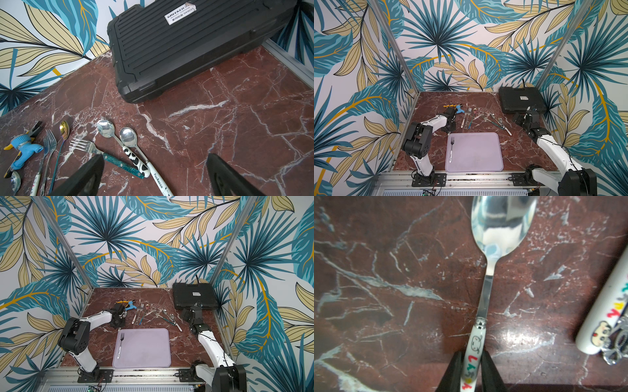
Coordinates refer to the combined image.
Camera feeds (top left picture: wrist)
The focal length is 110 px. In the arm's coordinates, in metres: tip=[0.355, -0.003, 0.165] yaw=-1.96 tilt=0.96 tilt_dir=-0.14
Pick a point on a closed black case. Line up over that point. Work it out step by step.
Closed black case: pixel (187, 51)
Spot straight below the gripper: (179, 156)
Offset right in the picture ≈ 0.042 m
Offset up in the picture ≈ 0.174 m
Picture right, in the arm's axes = (cos(yaw), sin(yaw)) = (cos(-1.96), sin(-1.96)) = (-0.379, -0.925)
Picture up, in the arm's axes = (-sin(yaw), cos(yaw)) = (0.925, -0.379)
Move = offset right · picture right + offset up · picture up = 0.042 · (-0.379, -0.925) + 0.174 · (0.925, -0.379) = (0.145, -0.105) m
Goal = tip + move = (0.355, -0.003) + (0.145, -0.105) = (0.500, -0.108) m
Length of the move = √(0.145² + (-0.105)²) = 0.179 m
Lined up to begin with (within 0.02 m)? 0.179 ≥ 0.02, so no
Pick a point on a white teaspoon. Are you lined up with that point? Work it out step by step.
White teaspoon: pixel (127, 136)
Spot straight below the gripper: (179, 156)
Offset right in the picture ≈ -0.112 m
Offset up in the picture ≈ 0.036 m
Picture right, in the arm's axes = (cos(yaw), sin(yaw)) = (cos(-1.96), sin(-1.96)) = (-0.379, -0.925)
Picture up, in the arm's axes = (-sin(yaw), cos(yaw)) = (0.925, -0.379)
Move = offset right · picture right + offset up · picture up = -0.112 · (-0.379, -0.925) + 0.036 · (0.925, -0.379) = (0.076, 0.090) m
Goal = tip + move = (0.355, -0.003) + (0.076, 0.090) = (0.431, 0.087) m
Length of the move = √(0.076² + 0.090²) = 0.118 m
Lined up (within 0.02 m)? 0.118 ≥ 0.02, so no
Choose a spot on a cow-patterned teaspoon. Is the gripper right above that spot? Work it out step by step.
Cow-patterned teaspoon: pixel (106, 128)
Spot straight below the gripper: (179, 156)
Offset right in the picture ≈ -0.175 m
Offset up in the picture ≈ 0.058 m
Picture right, in the arm's axes = (cos(yaw), sin(yaw)) = (cos(-1.96), sin(-1.96)) = (-0.379, -0.925)
Picture up, in the arm's axes = (-sin(yaw), cos(yaw)) = (0.925, -0.379)
Move = offset right · picture right + offset up · picture up = -0.175 · (-0.379, -0.925) + 0.058 · (0.925, -0.379) = (0.120, 0.140) m
Goal = tip + move = (0.355, -0.003) + (0.120, 0.140) = (0.475, 0.137) m
Length of the move = √(0.120² + 0.140²) = 0.184 m
Lined up (within 0.02 m)? 0.184 ≥ 0.02, so no
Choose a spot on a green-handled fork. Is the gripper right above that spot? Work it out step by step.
Green-handled fork: pixel (81, 145)
Spot straight below the gripper: (179, 156)
Offset right in the picture ≈ -0.268 m
Offset up in the picture ≈ 0.020 m
Picture right, in the arm's axes = (cos(yaw), sin(yaw)) = (cos(-1.96), sin(-1.96)) = (-0.379, -0.925)
Picture up, in the arm's axes = (-sin(yaw), cos(yaw)) = (0.925, -0.379)
Move = offset right · picture right + offset up · picture up = -0.268 · (-0.379, -0.925) + 0.020 · (0.925, -0.379) = (0.120, 0.240) m
Goal = tip + move = (0.355, -0.003) + (0.120, 0.240) = (0.475, 0.237) m
Length of the move = √(0.120² + 0.240²) = 0.268 m
Lined up (within 0.02 m)? 0.268 ≥ 0.02, so no
